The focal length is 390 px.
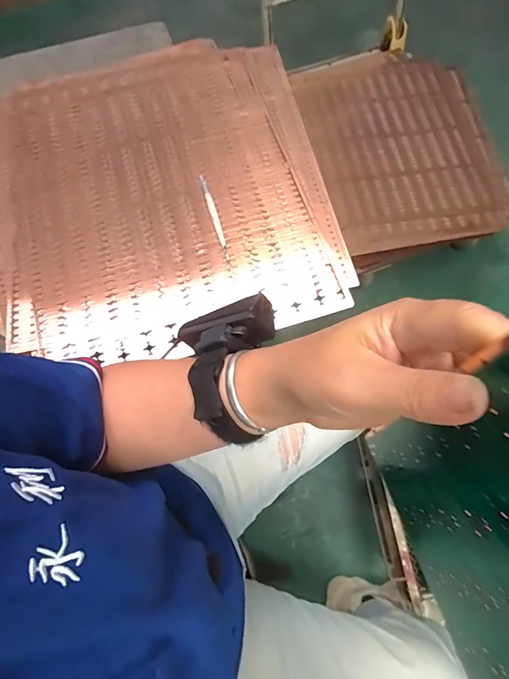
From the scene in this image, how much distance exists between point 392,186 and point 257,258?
1.703ft

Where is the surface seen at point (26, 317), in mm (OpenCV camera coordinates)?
(-297, -28, 508)

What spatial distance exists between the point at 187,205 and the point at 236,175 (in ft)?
0.289

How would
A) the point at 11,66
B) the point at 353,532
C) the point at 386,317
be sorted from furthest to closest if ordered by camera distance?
the point at 353,532
the point at 11,66
the point at 386,317

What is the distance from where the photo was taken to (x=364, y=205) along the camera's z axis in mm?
862

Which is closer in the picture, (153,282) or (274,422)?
(274,422)

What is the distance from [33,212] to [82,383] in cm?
40.5

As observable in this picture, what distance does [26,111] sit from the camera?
0.633m

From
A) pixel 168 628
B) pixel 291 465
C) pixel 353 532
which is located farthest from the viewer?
pixel 353 532

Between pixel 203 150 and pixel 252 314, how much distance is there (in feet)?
1.438

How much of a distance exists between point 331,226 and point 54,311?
397mm

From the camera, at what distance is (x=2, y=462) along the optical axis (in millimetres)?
188

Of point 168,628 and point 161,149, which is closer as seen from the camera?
point 168,628

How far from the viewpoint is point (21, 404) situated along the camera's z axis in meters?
0.223

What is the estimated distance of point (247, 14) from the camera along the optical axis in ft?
4.296

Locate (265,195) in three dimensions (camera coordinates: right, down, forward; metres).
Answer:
(0.016, -0.210, 0.569)

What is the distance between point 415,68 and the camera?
1011mm

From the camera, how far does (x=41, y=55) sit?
0.729 metres

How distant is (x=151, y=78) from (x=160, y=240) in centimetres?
32.2

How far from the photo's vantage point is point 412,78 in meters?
0.996

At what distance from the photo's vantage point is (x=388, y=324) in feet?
0.568

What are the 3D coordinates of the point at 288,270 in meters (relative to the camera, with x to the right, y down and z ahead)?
(0.046, -0.094, 0.531)

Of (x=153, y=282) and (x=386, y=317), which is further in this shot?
(x=153, y=282)
